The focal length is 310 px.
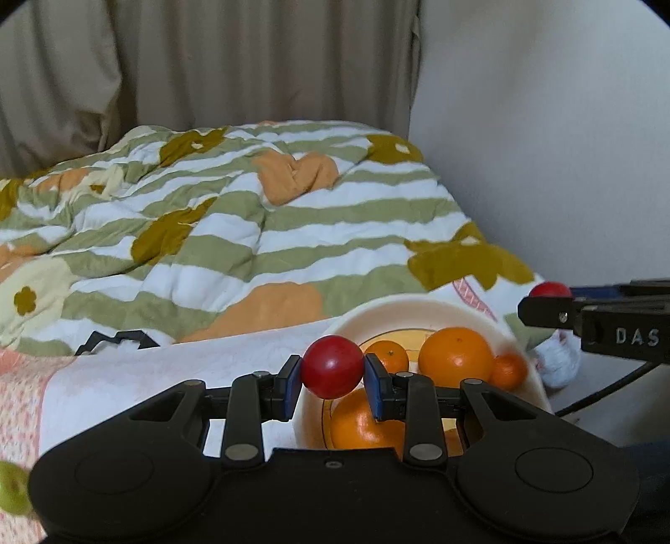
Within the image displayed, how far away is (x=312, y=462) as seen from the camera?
60 mm

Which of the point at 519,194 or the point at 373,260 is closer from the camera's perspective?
the point at 373,260

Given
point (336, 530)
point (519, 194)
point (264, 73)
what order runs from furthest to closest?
point (264, 73), point (519, 194), point (336, 530)

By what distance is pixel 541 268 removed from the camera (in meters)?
0.667

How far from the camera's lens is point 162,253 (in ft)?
1.829

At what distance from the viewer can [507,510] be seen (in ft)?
0.130

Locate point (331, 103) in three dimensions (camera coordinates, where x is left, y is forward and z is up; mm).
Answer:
(11, 1131, 781)

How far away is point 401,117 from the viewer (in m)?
1.096

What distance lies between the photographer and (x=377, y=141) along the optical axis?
900 millimetres

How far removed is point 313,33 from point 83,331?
1.165 m

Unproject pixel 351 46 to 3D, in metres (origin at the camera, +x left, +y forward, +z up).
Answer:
(-0.064, 0.933, 0.951)

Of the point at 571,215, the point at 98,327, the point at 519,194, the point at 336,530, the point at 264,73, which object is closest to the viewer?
the point at 336,530

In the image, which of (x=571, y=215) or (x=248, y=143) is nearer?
(x=571, y=215)

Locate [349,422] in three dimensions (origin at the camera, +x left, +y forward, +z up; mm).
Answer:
(-9, 182, -80)

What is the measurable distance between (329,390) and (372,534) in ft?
0.324

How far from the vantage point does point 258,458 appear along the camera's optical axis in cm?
6.0

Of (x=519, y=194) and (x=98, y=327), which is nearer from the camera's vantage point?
(x=98, y=327)

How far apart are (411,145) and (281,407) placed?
104.5 cm

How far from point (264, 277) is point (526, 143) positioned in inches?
27.39

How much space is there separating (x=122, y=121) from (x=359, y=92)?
970 mm

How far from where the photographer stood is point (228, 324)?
0.446 m

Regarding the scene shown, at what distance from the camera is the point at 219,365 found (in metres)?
0.250

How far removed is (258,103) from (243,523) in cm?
129.6
